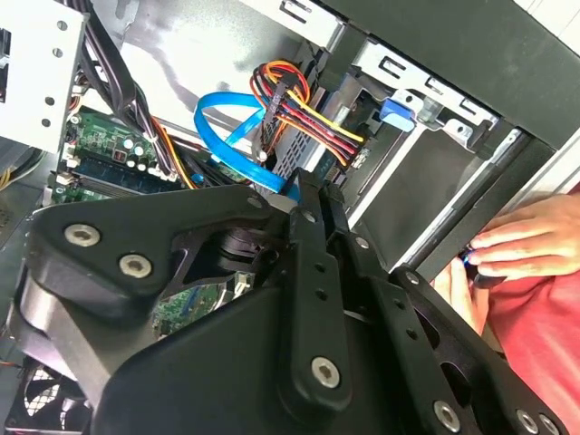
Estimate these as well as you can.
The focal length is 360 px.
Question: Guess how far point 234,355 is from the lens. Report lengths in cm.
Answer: 6.6 cm

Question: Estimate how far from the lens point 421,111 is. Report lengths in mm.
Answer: 178 mm

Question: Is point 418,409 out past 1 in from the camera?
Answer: Yep

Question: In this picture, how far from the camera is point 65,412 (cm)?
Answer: 32.2 cm

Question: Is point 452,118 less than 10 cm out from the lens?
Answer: Nope

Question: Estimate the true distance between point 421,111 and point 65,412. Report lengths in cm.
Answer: 38.2 cm

